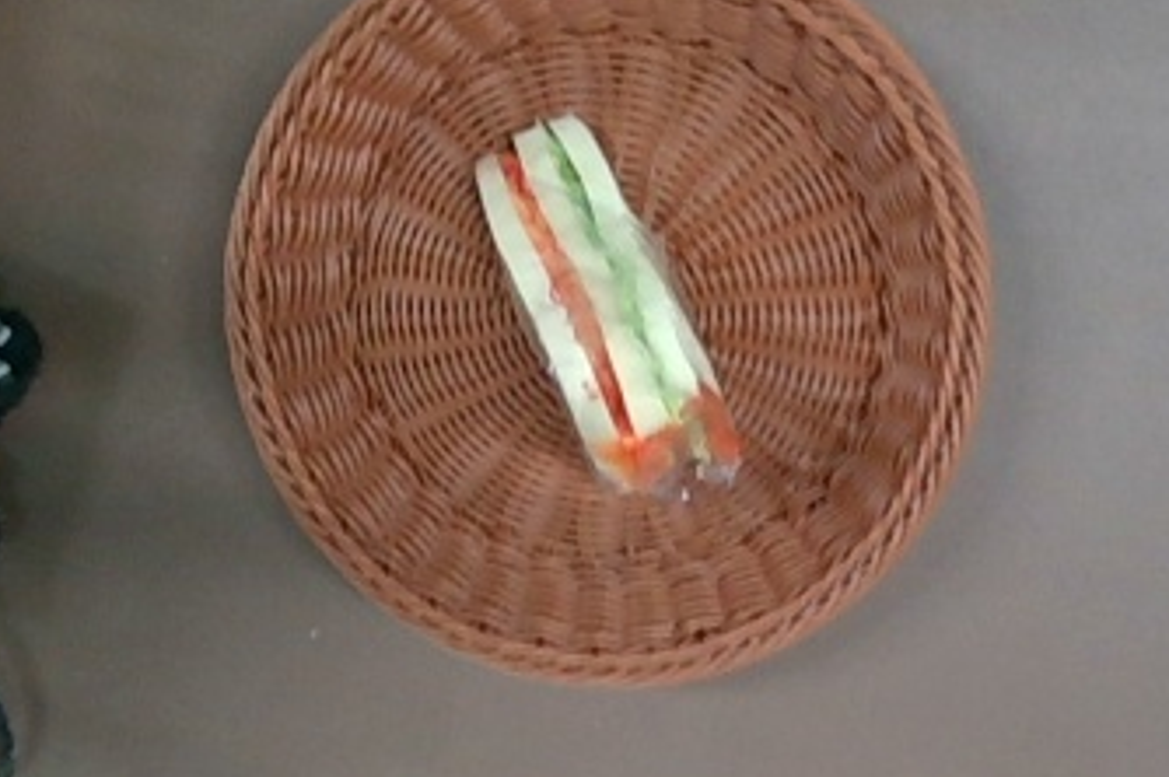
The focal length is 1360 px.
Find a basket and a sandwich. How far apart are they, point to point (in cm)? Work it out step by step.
Basket: at (386, 484), depth ≈ 56.7 cm
Sandwich: at (607, 344), depth ≈ 46.9 cm
Difference across the image ≈ 10.7 cm
Depth difference = 56.7 - 46.9 = 9.8 cm
Total distance = √(difference across the image² + depth difference²) = √(10.7² + 9.8²) = 14.5 cm
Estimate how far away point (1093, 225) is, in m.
0.552
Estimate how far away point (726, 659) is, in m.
0.550
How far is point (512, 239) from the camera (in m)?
0.500
